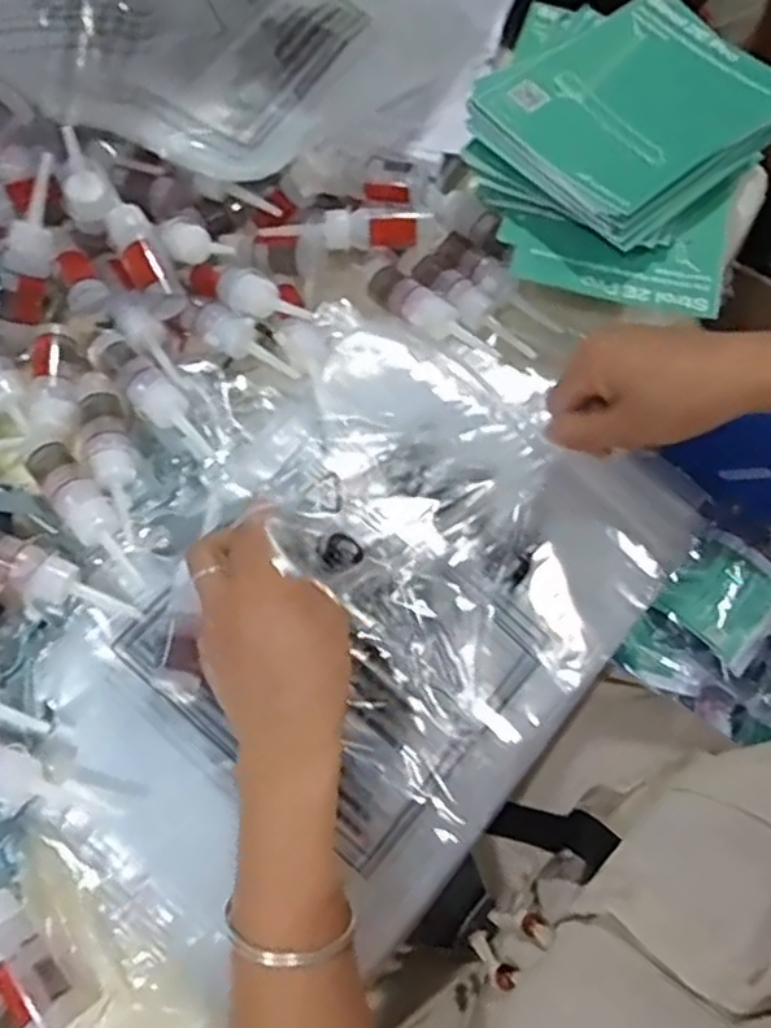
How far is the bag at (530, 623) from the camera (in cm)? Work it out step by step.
Edge pixels: (699, 497), (361, 960)
Real size ≈ 33.7 cm
Apparent size = √((699 − 361)² + (960 − 497)²) = 573 px
Focal length ≈ 820 px
Depth = focal length × real size / apparent size = 820 × 33.7 / 573 = 48.2 cm
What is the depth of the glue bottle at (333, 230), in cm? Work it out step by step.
Edge pixels: (257, 230), (418, 229)
Real size ≈ 10.3 cm
Apparent size = √((418 − 257)² + (230 − 229)²) = 161 px
Depth = focal length × real size / apparent size = 820 × 10.3 / 161 = 52.5 cm
